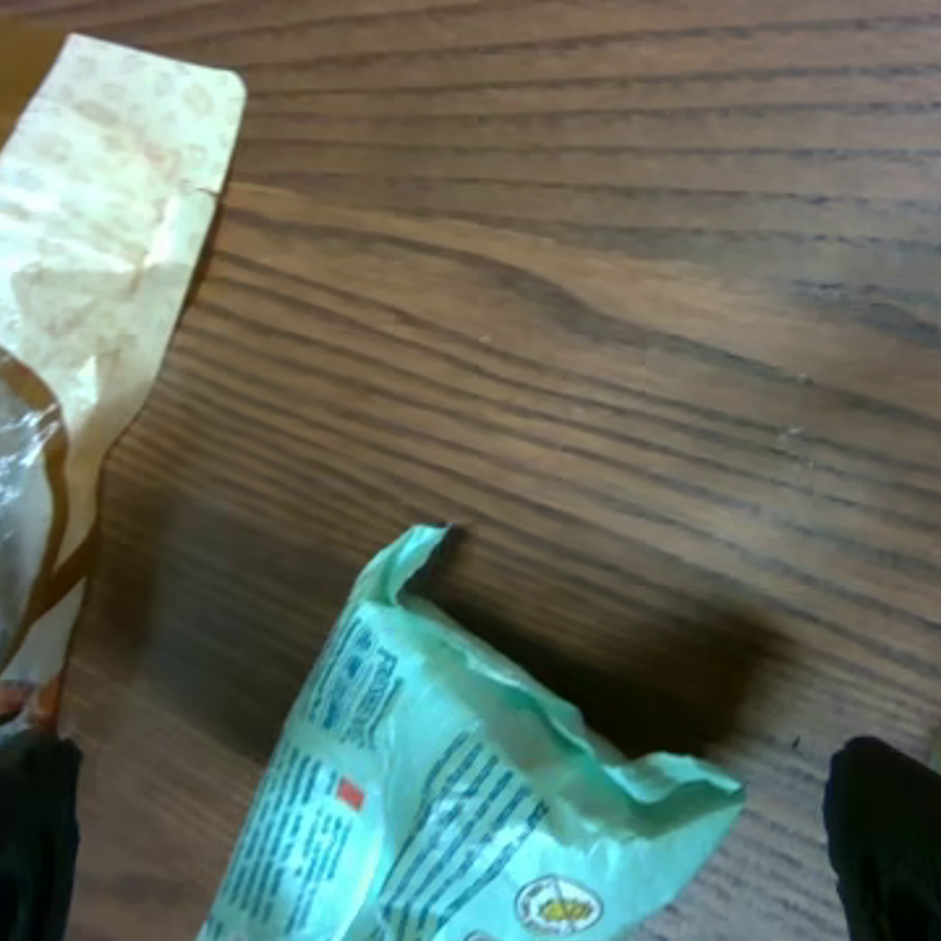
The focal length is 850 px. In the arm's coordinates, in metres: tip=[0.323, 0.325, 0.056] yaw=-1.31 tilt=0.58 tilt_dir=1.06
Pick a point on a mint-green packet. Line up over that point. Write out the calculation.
Mint-green packet: pixel (453, 822)
Spot straight below the gripper: (623, 651)
Gap right in the image ~ -0.015 m
Gap up in the image ~ -0.019 m
Image right, in the arm's axes = (cos(yaw), sin(yaw)) = (cos(-1.31), sin(-1.31)) = (0.258, -0.966)
Image up, in the arm's axes = (-sin(yaw), cos(yaw)) = (0.966, 0.258)
Move = gap right * image right + gap up * image up = -0.015 * (0.258, -0.966) + (-0.019) * (0.966, 0.258) = (-0.022, 0.010) m
Target = tip + move = (0.323, 0.325) + (-0.022, 0.010) = (0.301, 0.335) m
Length of the move = sqrt((-0.022)**2 + 0.010**2) = 0.024 m
Lined up before moving (within 0.02 m)? 0.024 >= 0.02, so no
